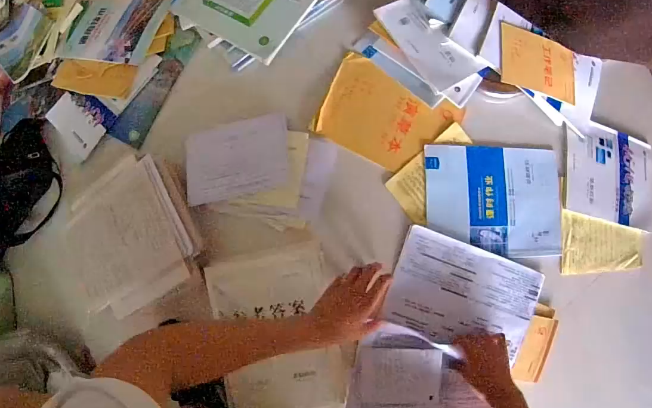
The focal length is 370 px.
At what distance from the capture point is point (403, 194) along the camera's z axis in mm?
653

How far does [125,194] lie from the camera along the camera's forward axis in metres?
0.614

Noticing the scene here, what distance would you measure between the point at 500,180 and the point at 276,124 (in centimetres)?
44.3

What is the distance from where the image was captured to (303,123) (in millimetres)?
668

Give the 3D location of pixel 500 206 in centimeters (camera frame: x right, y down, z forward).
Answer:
(33.6, 0.4, 64.7)

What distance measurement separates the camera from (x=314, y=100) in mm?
676

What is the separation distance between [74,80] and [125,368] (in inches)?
27.12

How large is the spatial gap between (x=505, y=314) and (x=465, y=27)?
552 mm

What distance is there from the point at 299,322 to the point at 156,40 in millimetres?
677

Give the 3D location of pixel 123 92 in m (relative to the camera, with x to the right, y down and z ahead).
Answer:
(-0.446, -0.256, 0.704)

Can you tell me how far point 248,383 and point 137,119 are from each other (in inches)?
23.10

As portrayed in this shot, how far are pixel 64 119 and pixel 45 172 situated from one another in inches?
5.45

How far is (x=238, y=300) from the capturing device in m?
0.625

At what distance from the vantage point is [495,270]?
629mm

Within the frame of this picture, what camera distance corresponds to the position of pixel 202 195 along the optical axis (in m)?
0.642

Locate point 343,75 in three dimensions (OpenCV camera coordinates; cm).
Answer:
(4.0, -24.9, 68.7)

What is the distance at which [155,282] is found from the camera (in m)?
0.596

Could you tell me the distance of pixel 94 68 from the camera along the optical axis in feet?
2.314
